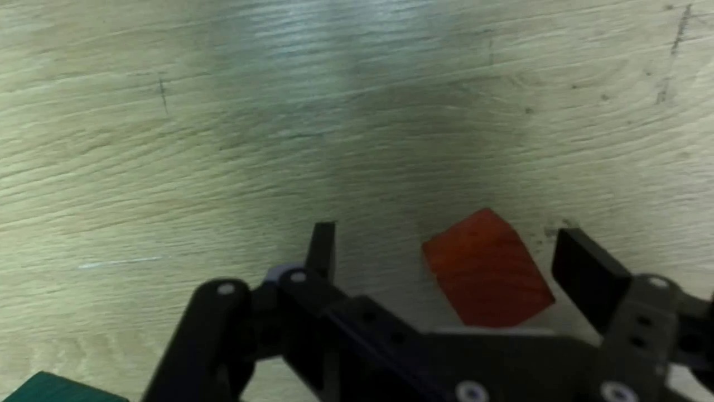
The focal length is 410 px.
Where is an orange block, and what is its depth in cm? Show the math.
Position in the image: (482, 266)
Endpoints: (447, 297), (527, 251)
Size in the image = sqrt((527 - 447)^2 + (297 - 251)^2) = 92 px
True size ≈ 3.9 cm
Distance from the camera = focal length * true size / size in the image = 410 * 3.9 / 92 = 17.4 cm
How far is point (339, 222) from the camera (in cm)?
20.3
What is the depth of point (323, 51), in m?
0.187
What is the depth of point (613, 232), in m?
0.204
